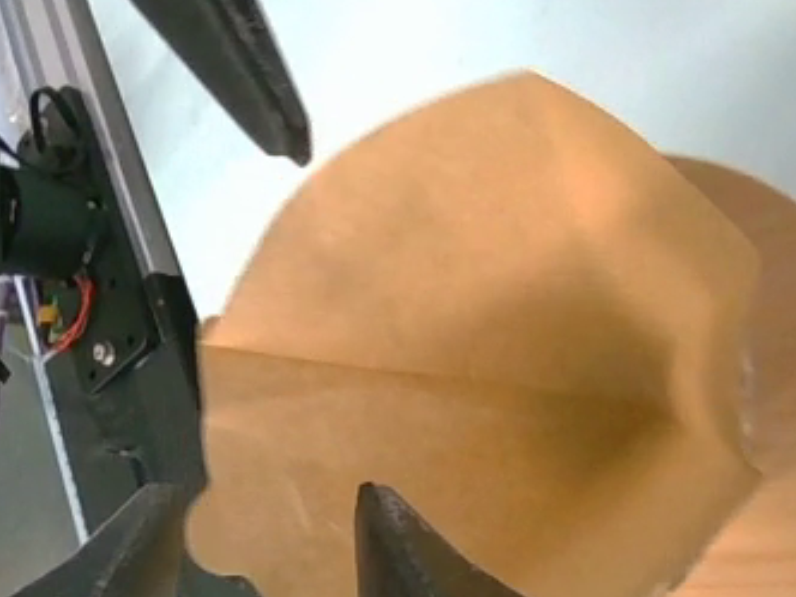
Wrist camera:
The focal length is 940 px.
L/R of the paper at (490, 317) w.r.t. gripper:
right
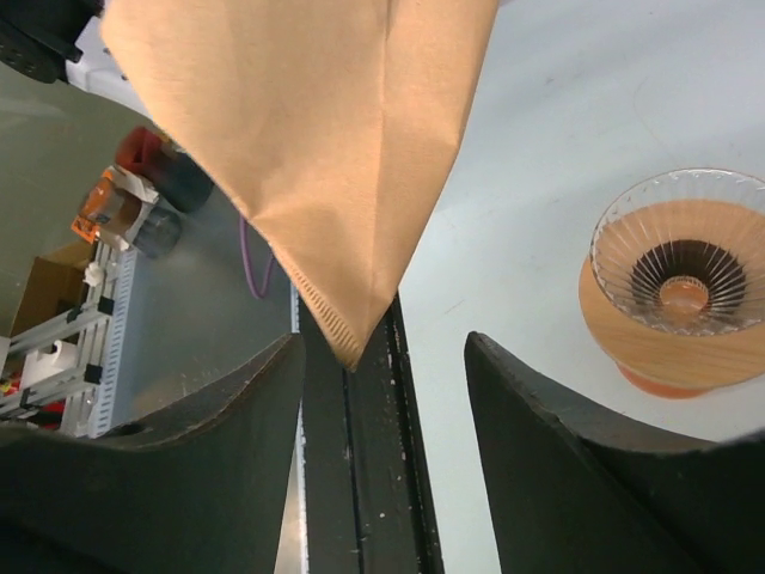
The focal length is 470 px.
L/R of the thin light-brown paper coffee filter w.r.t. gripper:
left
